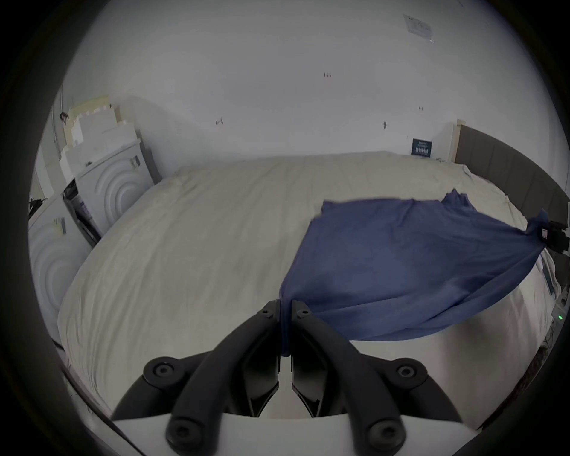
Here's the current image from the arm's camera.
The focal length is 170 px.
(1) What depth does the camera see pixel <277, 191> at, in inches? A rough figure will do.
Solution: Approximately 21 in.
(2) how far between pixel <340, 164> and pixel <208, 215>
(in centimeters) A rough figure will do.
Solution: Approximately 59 cm.
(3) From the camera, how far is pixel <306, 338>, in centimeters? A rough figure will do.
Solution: Approximately 7 cm.
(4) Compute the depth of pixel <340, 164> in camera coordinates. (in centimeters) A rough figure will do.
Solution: Approximately 70 cm.
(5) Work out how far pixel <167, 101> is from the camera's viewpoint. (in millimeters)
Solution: Approximately 721 mm.
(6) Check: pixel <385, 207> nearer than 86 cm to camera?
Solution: Yes.
